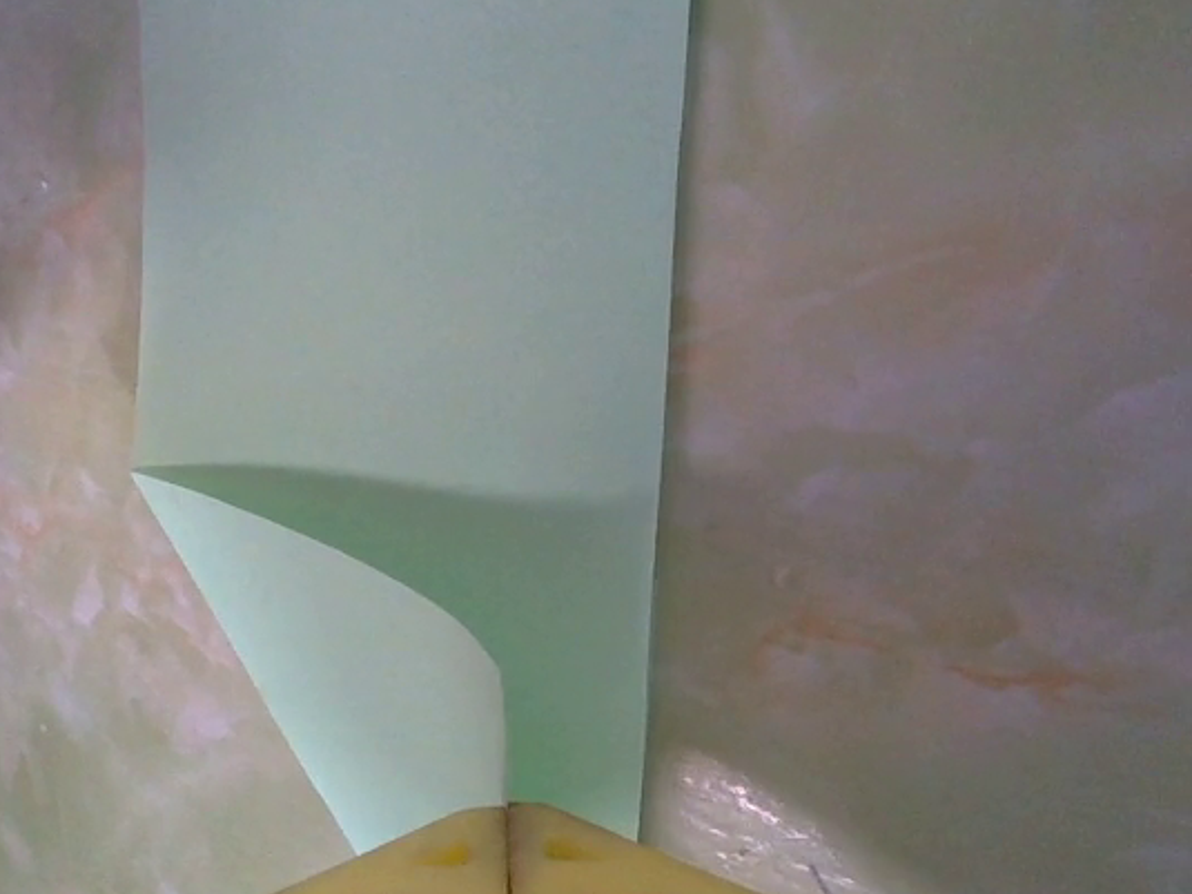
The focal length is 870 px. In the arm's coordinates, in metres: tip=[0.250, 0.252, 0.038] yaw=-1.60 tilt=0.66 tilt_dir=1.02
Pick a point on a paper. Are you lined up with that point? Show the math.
Paper: pixel (413, 172)
Where the gripper would land, going straight down: (617, 765)
Offset right in the image ≈ -0.029 m
Offset up in the image ≈ 0.079 m
Image right, in the arm's axes = (cos(yaw), sin(yaw)) = (cos(-1.60), sin(-1.60)) = (-0.029, -1.000)
Image up, in the arm's axes = (-sin(yaw), cos(yaw)) = (1.000, -0.029)
Move = offset right × image right + offset up × image up = -0.029 × (-0.029, -1.000) + 0.079 × (1.000, -0.029) = (0.080, 0.027) m
Target = tip + move = (0.250, 0.252) + (0.080, 0.027) = (0.330, 0.279) m
Distance to move = √(0.080² + 0.027²) = 0.084 m
Lined up (within 0.02 m)? 0.084 ≥ 0.02, so no
